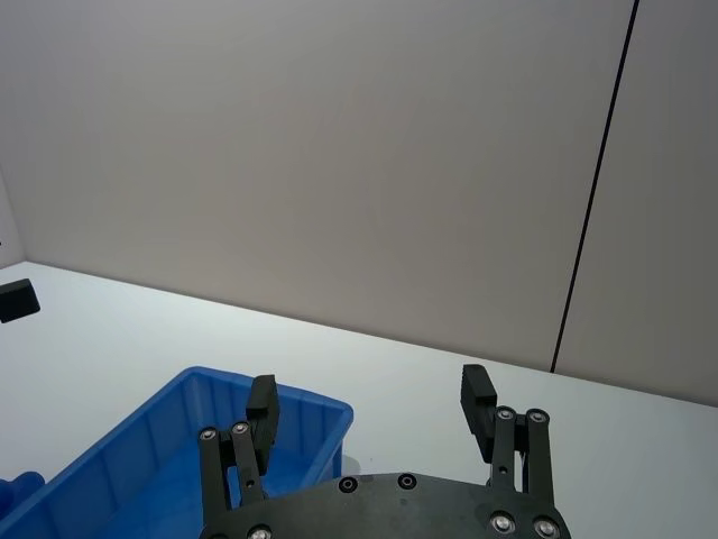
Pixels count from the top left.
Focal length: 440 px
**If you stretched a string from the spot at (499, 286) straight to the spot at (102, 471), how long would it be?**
457mm

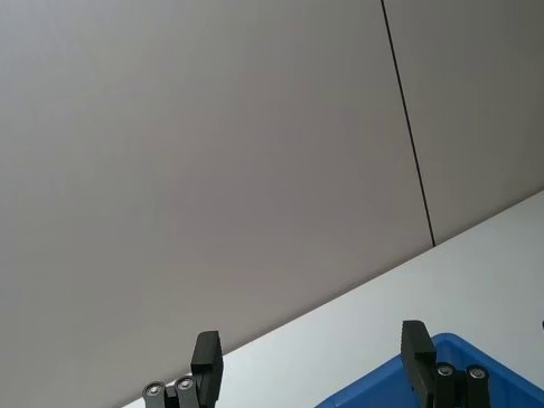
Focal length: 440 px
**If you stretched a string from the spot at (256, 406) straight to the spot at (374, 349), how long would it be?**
146mm

